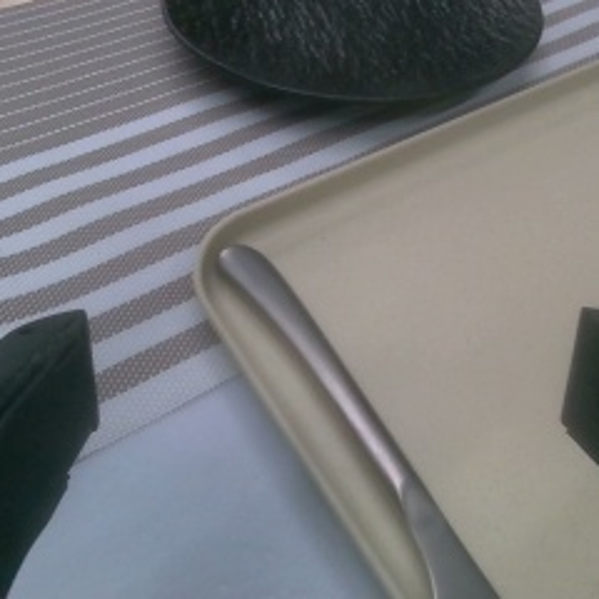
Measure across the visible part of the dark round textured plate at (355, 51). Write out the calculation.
Physical size ≈ 16.8 cm
Edges: (193, 51), (530, 51)
Size in the image = 530 - 193 = 337 px
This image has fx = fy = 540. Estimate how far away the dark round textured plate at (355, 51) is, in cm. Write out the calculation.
Distance from the camera = focal length × physical size / size in the image = 540 × 16.8 / 337 = 26.9 cm
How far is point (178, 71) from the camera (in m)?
0.291
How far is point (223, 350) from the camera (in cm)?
18.7
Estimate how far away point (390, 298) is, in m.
0.197
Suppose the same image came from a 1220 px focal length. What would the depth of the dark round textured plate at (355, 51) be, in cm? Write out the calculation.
Distance from the camera = focal length × physical size / size in the image = 1220 × 16.8 / 337 = 60.8 cm
